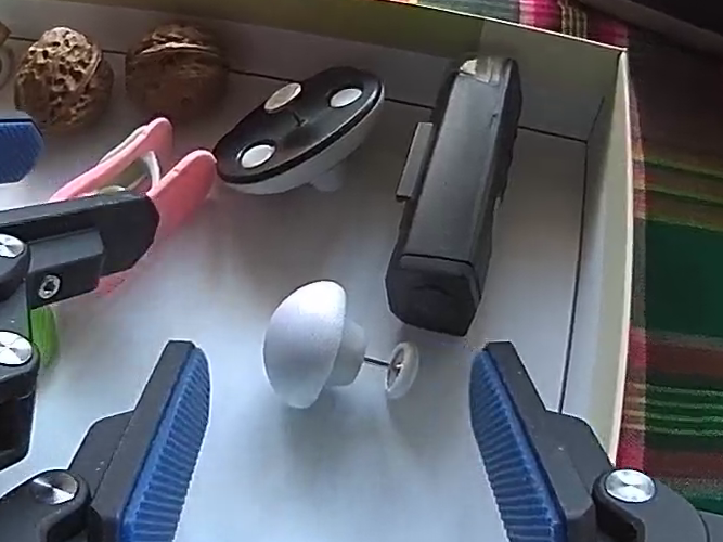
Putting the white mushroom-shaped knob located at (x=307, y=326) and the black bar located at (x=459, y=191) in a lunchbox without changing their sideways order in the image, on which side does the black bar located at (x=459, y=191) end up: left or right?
right
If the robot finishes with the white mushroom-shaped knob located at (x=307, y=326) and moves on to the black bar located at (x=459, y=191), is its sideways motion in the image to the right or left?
right
